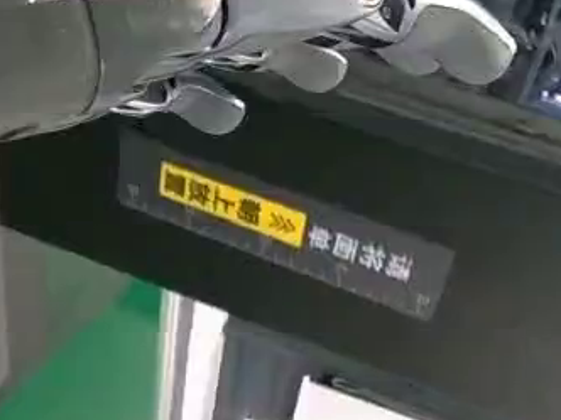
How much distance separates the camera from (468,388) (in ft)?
1.39

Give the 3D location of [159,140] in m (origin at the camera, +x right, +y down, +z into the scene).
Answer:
(-0.071, -0.040, 0.444)

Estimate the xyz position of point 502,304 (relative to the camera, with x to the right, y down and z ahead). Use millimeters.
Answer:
(125, 53, 396)

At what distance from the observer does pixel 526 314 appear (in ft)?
1.29

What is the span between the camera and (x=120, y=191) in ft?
1.54

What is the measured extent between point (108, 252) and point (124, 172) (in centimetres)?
6.2

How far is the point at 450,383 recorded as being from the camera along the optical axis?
16.82 inches

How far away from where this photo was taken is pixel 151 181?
457 millimetres

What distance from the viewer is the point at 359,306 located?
43.2cm

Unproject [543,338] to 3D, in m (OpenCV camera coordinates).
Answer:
(0.148, 0.072, 0.393)

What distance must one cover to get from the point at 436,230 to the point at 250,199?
0.11 metres

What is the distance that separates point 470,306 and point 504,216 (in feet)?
0.19

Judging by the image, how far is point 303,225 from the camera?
427mm

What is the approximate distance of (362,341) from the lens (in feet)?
1.45

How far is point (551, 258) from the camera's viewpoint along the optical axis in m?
0.38
